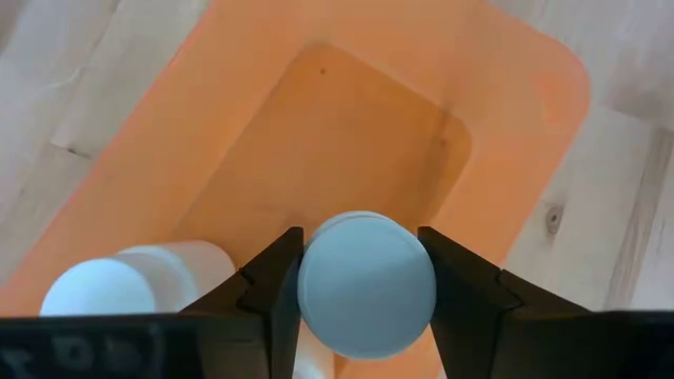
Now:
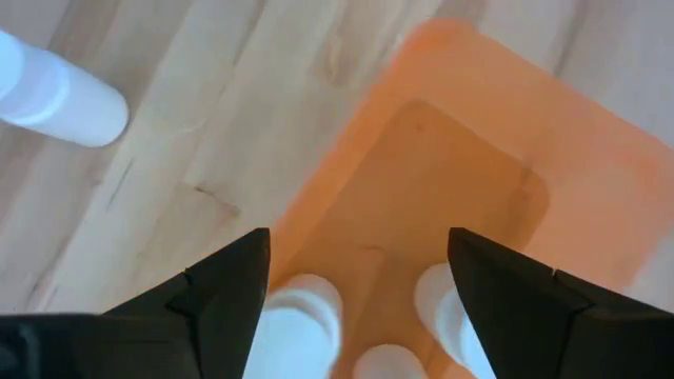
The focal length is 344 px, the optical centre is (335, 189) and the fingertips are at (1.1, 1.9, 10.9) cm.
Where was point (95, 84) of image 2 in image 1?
out of view
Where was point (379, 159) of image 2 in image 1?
[278, 109]
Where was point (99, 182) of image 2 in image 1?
out of view
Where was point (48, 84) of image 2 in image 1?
out of view
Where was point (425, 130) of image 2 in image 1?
[330, 74]
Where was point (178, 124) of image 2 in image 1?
[46, 79]
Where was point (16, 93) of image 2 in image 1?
out of view
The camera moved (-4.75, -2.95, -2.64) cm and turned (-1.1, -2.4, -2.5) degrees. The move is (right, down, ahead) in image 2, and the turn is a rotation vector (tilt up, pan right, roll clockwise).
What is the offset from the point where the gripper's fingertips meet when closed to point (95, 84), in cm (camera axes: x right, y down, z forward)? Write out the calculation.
Match in image 1: out of view, so can't triangulate
Estimated depth ≈ 19.0 cm
Right of the camera ≈ -13.4 cm
Down from the camera ≈ -5.9 cm
Offset = (right, down, depth) - fingertips = (-13.4, -5.9, 19.0) - (1.1, 1.9, 10.9) = (-14.5, -7.8, 8.1) cm
If I closed now, would that point be between the fingertips? no
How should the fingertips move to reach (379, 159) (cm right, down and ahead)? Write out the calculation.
Match in image 1: (278, 109)
Lens distortion: small
Without the rotation = (278, 109) rotated by (1.1, 2.4, 2.5) degrees = (296, 100)
Parallax in x = 296 - 379 = -83 px
Pixels from centre = 296 - 335 = -39 px
Depth = (focal length · move right - pixels from centre · move ahead) / parallax = (344 · (-4.75) - (-39) · (-2.64)) / (-83) = (-1634 - 102.96) / (-83) = -1736.96 / (-83) = 20.9 cm
Right of the camera = (x - centre x) · depth / focal length = (379 - 335) · 20.9 / 344 = 2.7 cm
Down from the camera = (y - centre y) · depth / focal length = (159 - 189) · 20.9 / 344 = -1.8 cm
Offset = (right, down, depth) - fingertips = (2.7, -1.8, 20.9) - (1.1, 1.9, 10.9) = (1.6, -3.7, 10.0) cm
If I closed now, would that point be between the fingertips? no
